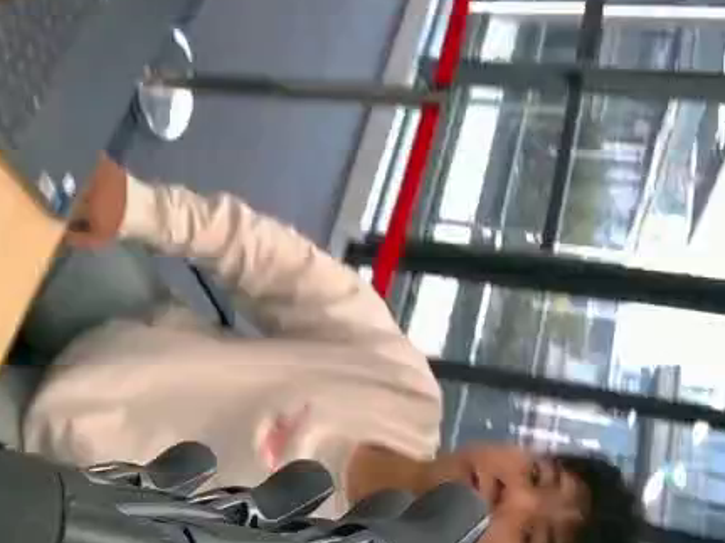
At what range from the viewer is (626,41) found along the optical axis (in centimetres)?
448.6

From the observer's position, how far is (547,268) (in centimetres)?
400.7

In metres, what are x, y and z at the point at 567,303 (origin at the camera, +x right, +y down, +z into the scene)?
(1.080, 0.177, 3.991)

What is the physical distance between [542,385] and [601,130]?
5.080 ft

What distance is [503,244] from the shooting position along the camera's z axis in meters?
4.17

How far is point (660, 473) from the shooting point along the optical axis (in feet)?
11.67

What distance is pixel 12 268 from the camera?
0.69 meters

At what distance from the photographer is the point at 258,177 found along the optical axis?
300.7 centimetres

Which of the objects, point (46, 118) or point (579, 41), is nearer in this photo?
point (46, 118)

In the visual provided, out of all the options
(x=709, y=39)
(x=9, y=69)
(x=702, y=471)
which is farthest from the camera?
(x=709, y=39)

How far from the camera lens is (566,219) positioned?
13.668 feet

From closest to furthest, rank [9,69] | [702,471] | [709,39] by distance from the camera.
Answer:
[9,69], [702,471], [709,39]

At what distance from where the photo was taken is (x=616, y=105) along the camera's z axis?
438.8 centimetres

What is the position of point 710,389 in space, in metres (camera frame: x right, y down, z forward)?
(1.676, 0.578, 3.659)

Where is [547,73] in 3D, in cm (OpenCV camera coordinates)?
(109.3, -118.2, 455.9)

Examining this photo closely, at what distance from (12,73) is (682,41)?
443.1 cm

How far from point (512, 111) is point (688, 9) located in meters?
1.08

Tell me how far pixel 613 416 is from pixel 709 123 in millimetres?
1696

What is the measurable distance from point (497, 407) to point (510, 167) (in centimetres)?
144.6

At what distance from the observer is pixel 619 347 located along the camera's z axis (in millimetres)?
3843

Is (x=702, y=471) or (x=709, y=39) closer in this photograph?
(x=702, y=471)

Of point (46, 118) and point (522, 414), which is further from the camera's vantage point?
point (522, 414)

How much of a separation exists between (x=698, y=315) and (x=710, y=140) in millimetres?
983
